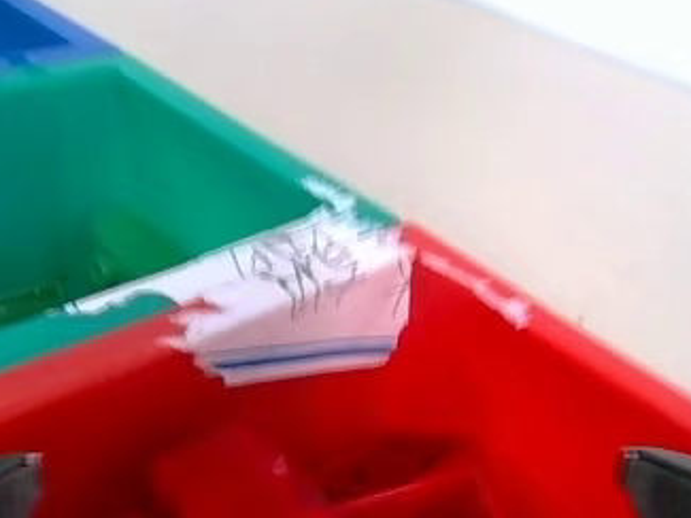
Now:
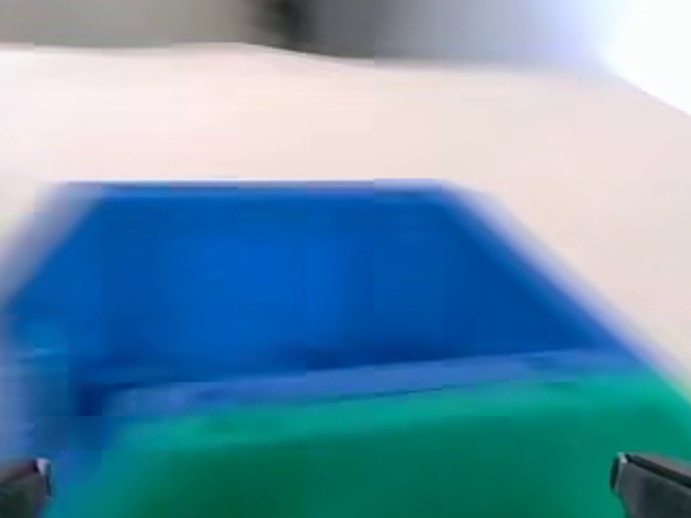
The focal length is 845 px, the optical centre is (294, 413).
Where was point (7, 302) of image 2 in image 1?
out of view
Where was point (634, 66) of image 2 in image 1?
out of view
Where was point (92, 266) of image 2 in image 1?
out of view
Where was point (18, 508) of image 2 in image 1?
on the gripper
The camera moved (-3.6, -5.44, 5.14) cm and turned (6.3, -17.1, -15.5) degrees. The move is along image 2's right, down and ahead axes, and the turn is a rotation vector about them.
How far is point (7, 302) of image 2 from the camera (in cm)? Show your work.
In image 1: out of view, so can't triangulate
Depth: about 27.0 cm
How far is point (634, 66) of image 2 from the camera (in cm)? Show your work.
In image 1: out of view, so can't triangulate
Depth: about 81.8 cm
